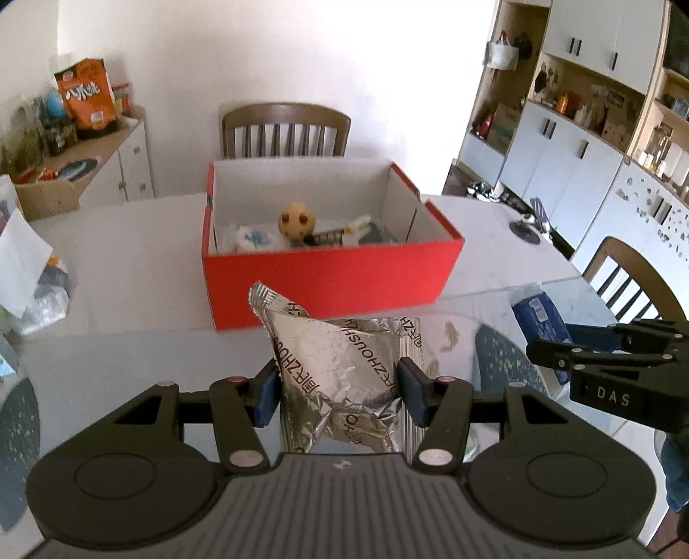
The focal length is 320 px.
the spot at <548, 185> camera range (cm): 197.3
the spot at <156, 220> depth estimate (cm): 46.2
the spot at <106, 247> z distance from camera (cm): 39.9
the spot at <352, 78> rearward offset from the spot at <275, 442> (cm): 73.3
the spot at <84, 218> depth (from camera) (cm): 44.2
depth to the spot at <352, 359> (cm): 13.4
